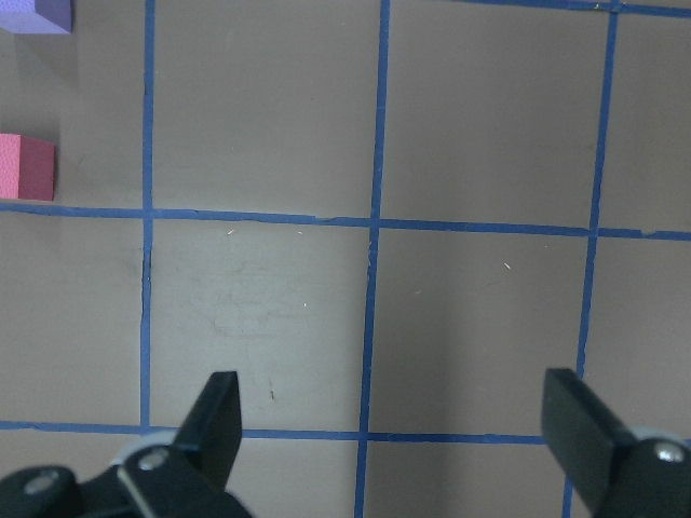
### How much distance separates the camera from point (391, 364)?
~55.8 cm

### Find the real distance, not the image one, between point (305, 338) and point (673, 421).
~43.4 cm

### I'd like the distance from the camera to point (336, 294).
~54.8 cm

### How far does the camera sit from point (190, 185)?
~53.1 cm

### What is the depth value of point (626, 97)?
~54.0 cm

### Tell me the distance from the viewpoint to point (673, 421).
~57.9 cm

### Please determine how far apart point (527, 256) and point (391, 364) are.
~19.1 cm

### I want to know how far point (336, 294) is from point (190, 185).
~19.3 cm

